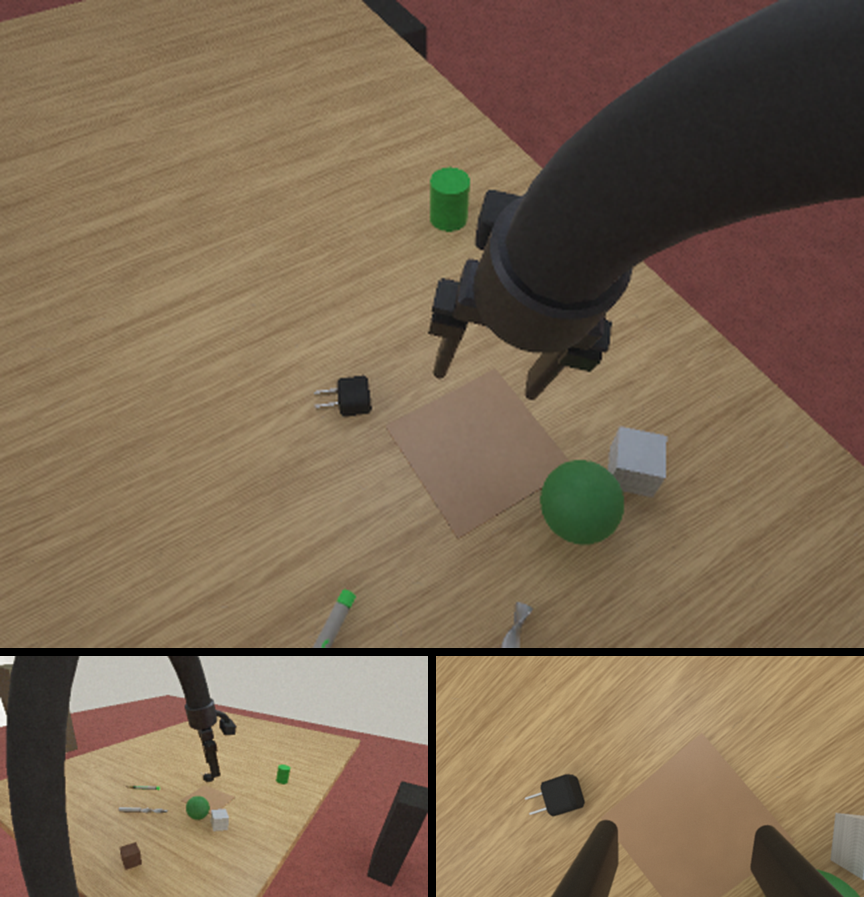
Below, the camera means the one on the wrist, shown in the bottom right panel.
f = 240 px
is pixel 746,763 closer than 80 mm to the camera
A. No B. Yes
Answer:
A. No
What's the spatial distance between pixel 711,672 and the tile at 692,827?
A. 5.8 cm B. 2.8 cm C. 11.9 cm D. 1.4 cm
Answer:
C. 11.9 cm
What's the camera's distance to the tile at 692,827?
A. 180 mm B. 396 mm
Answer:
A. 180 mm
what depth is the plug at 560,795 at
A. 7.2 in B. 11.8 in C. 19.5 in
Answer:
A. 7.2 in
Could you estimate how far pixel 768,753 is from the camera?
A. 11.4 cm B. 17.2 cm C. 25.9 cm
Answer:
B. 17.2 cm
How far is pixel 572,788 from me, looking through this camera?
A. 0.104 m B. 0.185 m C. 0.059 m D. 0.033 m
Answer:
B. 0.185 m
